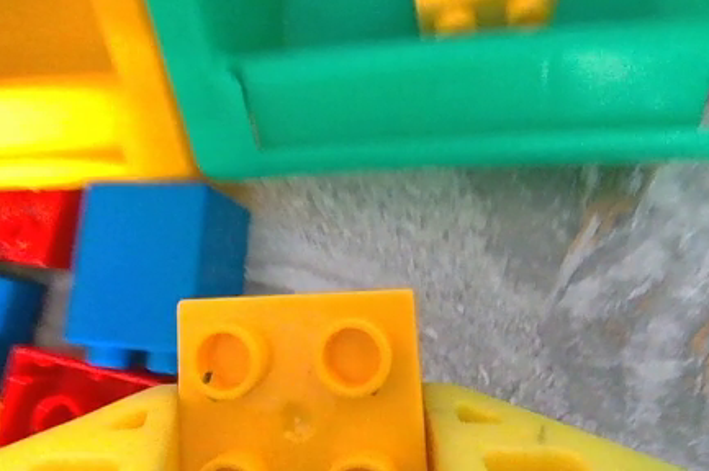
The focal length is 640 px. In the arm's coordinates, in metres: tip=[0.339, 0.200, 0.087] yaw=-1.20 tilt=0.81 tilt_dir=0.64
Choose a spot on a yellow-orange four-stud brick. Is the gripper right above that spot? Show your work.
Yellow-orange four-stud brick: pixel (300, 419)
Going straight down, the gripper lands at: (304, 419)
Gap right in the image ≈ 0.003 m
Gap up in the image ≈ 0.001 m
Image right, in the arm's axes = (cos(yaw), sin(yaw)) = (cos(-1.20), sin(-1.20)) = (0.362, -0.932)
Image up, in the arm's axes = (-sin(yaw), cos(yaw)) = (0.932, 0.362)
Move = gap right × image right + gap up × image up = 0.003 × (0.362, -0.932) + 0.001 × (0.932, 0.362) = (0.002, -0.002) m
Target = tip + move = (0.339, 0.200) + (0.002, -0.002) = (0.341, 0.198) m
Length of the move = √(0.002² + (-0.002)²) = 0.003 m
Lined up (within 0.02 m)? 0.003 < 0.02, so yes
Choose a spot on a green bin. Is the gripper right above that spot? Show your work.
Green bin: pixel (475, 95)
Going straight down, the gripper lands at: (304, 419)
Gap right in the image ≈ 0.030 m
Gap up in the image ≈ 0.059 m
Image right, in the arm's axes = (cos(yaw), sin(yaw)) = (cos(-1.20), sin(-1.20)) = (0.362, -0.932)
Image up, in the arm's axes = (-sin(yaw), cos(yaw)) = (0.932, 0.362)
Move = gap right × image right + gap up × image up = 0.030 × (0.362, -0.932) + 0.059 × (0.932, 0.362) = (0.066, -0.007) m
Target = tip + move = (0.339, 0.200) + (0.066, -0.007) = (0.405, 0.193) m
Length of the move = √(0.066² + (-0.007)²) = 0.066 m
Lined up (within 0.02 m)? 0.066 ≥ 0.02, so no
